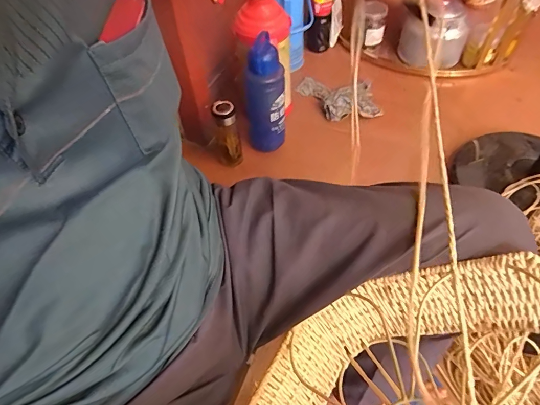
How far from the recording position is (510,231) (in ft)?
1.24

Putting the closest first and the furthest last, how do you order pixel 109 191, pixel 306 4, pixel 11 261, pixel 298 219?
pixel 11 261
pixel 109 191
pixel 298 219
pixel 306 4

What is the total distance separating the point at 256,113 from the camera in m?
1.00

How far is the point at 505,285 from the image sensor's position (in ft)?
1.22

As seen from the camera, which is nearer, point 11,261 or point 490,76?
point 11,261

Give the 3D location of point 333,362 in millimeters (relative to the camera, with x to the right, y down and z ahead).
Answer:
(80, 202, 476)

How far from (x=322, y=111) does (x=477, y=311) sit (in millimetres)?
885

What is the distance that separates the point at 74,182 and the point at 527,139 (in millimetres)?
1141

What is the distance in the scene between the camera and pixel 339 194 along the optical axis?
0.43 metres

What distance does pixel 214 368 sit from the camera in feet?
1.26

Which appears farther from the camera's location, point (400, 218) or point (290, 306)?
point (290, 306)

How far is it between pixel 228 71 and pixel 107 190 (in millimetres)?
915

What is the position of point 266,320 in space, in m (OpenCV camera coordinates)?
(-0.004, 0.134, 0.428)

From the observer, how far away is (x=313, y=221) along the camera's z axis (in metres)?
0.42

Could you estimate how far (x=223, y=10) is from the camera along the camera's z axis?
3.594 ft

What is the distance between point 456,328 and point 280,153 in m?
0.74

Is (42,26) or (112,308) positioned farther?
(112,308)

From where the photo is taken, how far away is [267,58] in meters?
0.91

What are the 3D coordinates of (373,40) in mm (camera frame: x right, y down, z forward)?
(359, -563, 1308)

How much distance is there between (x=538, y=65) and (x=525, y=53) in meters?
0.07

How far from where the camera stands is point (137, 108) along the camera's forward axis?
280 mm

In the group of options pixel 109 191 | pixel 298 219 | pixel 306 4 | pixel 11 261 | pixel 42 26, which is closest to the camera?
pixel 42 26

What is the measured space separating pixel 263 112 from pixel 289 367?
0.71 metres
